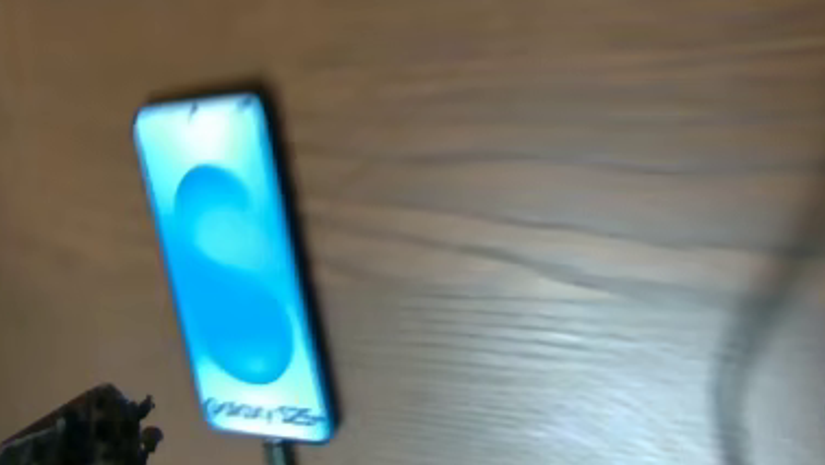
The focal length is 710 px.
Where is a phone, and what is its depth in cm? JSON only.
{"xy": [204, 136], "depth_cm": 29.8}
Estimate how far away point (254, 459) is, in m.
0.346
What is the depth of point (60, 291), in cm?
37.3
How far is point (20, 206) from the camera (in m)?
0.368
